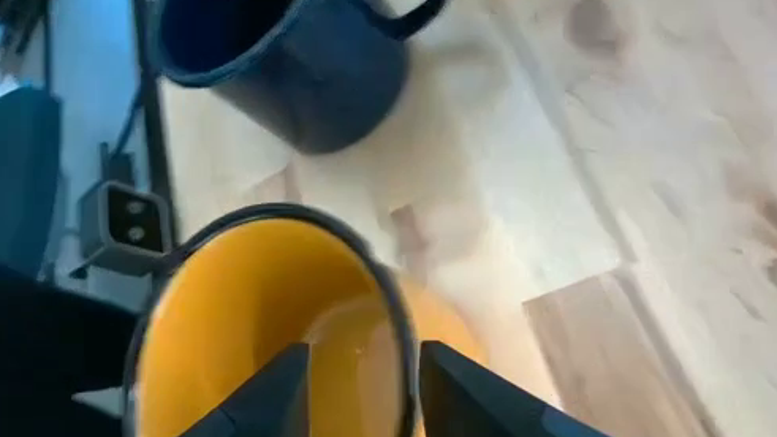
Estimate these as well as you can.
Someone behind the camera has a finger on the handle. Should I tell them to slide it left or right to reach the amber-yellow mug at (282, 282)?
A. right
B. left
B. left

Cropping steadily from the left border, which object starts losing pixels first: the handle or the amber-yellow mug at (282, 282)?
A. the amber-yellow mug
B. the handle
A. the amber-yellow mug

